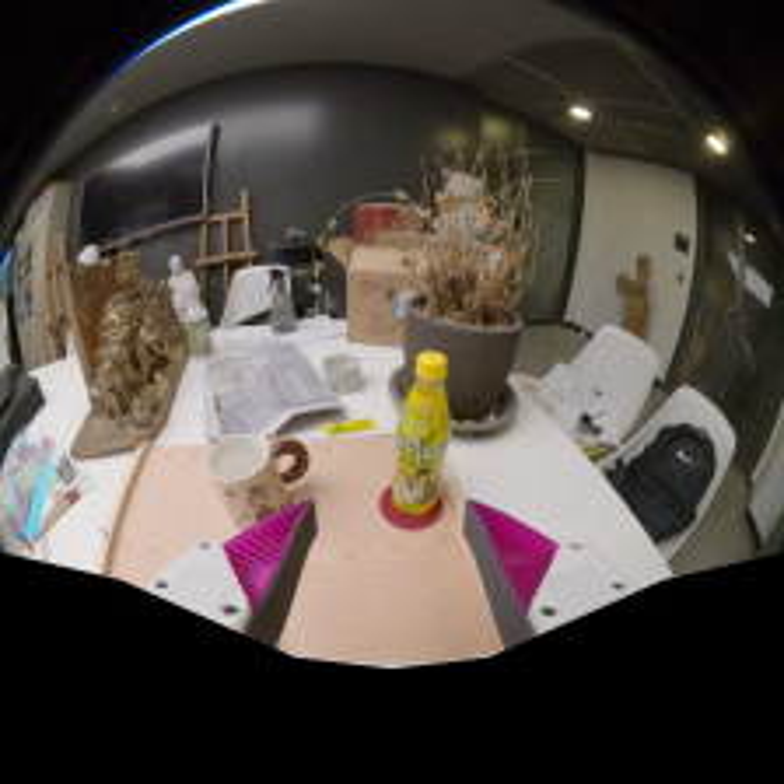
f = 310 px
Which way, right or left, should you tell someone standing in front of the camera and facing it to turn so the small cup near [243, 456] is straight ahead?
right
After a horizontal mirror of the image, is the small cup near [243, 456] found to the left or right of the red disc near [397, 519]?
right
